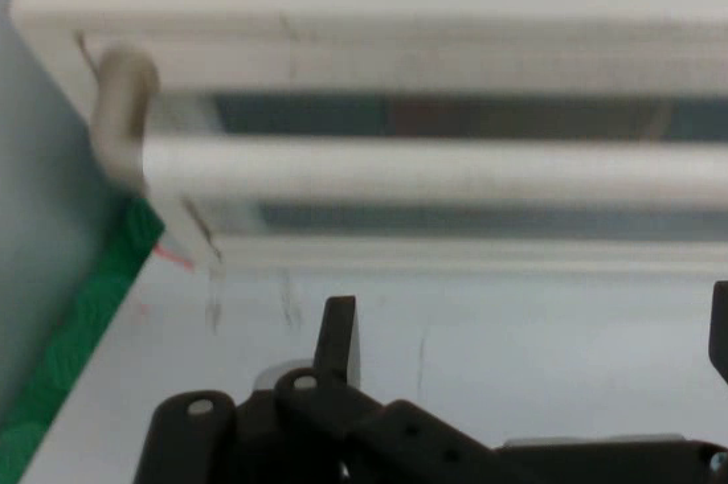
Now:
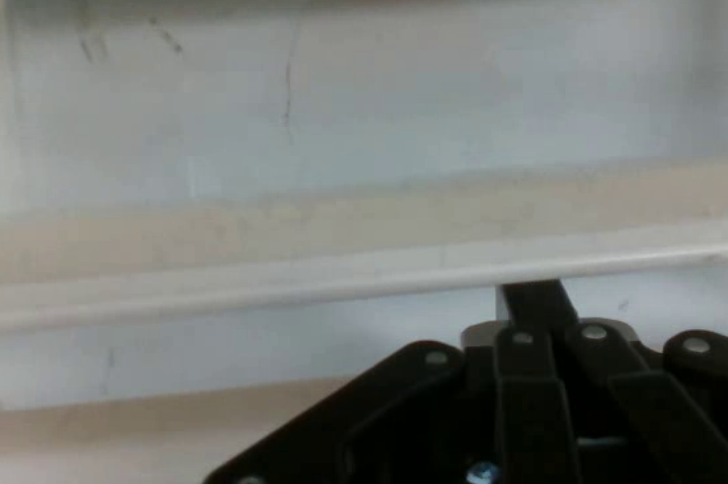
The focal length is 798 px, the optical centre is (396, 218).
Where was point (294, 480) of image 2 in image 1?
on the gripper
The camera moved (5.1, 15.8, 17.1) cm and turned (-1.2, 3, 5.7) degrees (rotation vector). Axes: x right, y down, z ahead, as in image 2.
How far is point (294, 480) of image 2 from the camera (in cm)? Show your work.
Same point in image 1: it moves with the camera, so can't triangulate
Depth ≈ 10.9 cm
